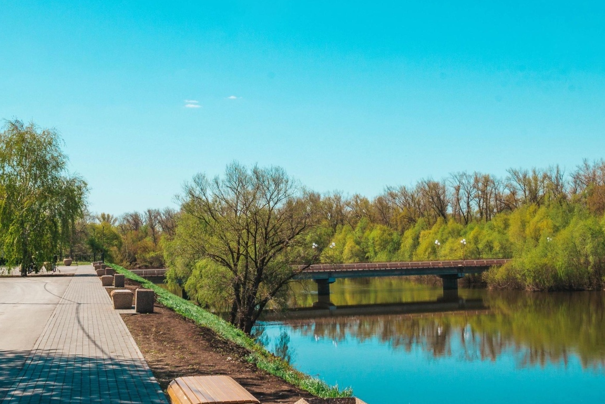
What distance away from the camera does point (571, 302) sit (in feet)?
143

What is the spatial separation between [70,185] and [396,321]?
2322 cm

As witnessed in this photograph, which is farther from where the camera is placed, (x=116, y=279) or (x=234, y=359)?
(x=116, y=279)

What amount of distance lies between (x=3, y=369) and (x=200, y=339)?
4969 millimetres

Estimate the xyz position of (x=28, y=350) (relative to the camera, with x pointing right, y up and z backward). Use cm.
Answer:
(-557, -302, -1238)

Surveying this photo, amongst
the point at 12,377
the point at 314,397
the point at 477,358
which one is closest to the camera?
the point at 314,397

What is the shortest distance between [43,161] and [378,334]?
938 inches

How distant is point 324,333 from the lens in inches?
1324

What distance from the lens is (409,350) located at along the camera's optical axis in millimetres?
27031

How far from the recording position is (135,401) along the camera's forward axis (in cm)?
824

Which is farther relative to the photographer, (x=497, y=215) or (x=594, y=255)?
(x=497, y=215)

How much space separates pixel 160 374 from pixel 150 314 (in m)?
9.23

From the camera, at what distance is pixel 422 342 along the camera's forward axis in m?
29.7

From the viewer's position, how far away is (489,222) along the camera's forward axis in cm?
6959

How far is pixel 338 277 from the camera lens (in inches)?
2259

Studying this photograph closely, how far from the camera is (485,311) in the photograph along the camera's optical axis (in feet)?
138

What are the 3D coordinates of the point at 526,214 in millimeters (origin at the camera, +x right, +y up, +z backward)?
(24010, -1393, -64958)

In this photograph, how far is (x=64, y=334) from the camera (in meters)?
14.5

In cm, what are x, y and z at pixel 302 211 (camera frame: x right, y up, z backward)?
(0, -47, -2880)

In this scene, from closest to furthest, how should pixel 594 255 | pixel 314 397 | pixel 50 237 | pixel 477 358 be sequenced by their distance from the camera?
pixel 314 397
pixel 477 358
pixel 50 237
pixel 594 255

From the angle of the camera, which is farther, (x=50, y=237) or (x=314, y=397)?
(x=50, y=237)

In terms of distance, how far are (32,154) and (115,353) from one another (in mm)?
30825

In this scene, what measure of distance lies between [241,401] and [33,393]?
4.31 meters
